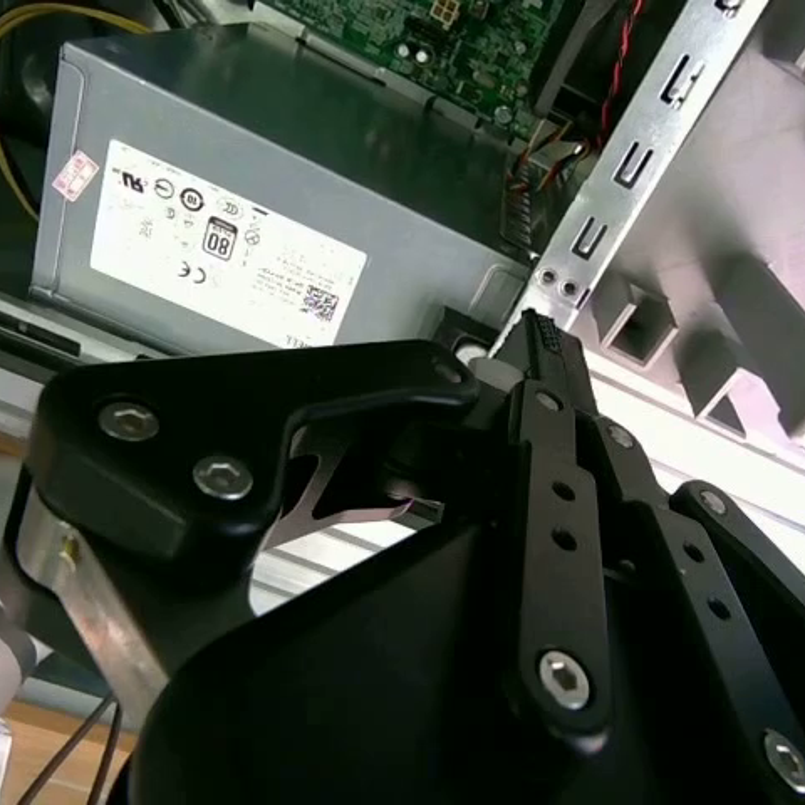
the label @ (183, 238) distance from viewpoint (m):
0.20
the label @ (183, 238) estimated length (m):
0.08
